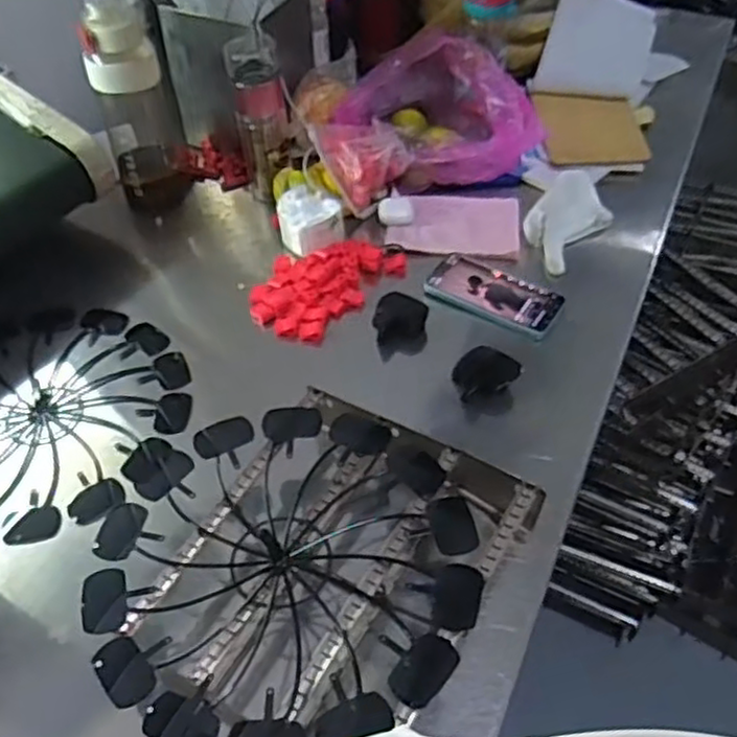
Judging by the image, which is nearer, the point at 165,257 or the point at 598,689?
the point at 165,257

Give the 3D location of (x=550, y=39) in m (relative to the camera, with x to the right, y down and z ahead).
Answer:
(0.281, -0.500, 1.211)

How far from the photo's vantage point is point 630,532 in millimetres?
1258

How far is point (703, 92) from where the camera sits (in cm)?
126.6

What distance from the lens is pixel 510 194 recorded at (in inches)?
41.37

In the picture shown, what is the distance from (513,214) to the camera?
3.323 ft

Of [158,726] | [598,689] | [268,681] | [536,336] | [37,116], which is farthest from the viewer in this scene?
[598,689]

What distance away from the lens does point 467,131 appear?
1.148 metres

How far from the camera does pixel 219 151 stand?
112.8 cm

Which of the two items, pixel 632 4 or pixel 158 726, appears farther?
pixel 632 4

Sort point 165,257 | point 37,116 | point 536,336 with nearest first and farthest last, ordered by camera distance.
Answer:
point 536,336 < point 37,116 < point 165,257

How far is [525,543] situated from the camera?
681mm

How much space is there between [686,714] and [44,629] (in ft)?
4.052

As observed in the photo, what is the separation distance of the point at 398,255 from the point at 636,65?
52.3cm

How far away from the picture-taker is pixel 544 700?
1376mm

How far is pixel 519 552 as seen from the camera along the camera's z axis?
690 millimetres

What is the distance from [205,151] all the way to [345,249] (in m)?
0.323

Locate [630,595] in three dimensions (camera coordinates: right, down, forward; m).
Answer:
(0.506, 0.443, 1.351)

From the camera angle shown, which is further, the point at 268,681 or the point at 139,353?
the point at 139,353

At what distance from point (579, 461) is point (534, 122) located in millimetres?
490

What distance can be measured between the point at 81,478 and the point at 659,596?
1.060 meters

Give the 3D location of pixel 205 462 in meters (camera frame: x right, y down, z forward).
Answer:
(-0.154, 0.092, 0.669)

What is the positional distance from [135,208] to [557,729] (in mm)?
1202
